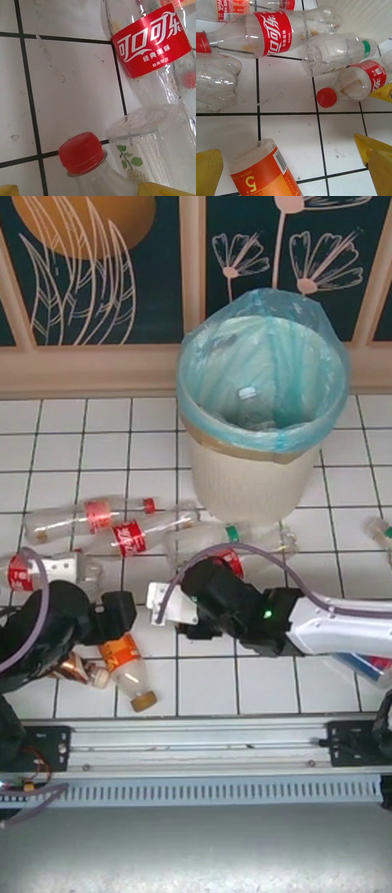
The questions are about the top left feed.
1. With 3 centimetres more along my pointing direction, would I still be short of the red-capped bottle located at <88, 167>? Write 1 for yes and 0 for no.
1
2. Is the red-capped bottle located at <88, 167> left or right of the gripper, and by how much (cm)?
right 0.8 centimetres
